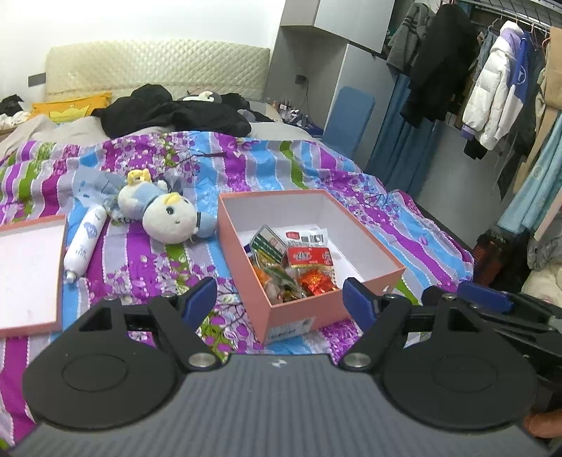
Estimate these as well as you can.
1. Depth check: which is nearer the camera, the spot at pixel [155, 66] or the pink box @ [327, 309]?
The pink box @ [327, 309].
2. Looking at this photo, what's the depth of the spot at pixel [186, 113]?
Around 0.96m.
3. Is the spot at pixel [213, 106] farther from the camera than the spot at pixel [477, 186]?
Nope.
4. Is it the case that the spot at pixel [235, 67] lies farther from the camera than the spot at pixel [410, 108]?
Yep.
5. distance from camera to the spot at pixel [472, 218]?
Around 1.86m.
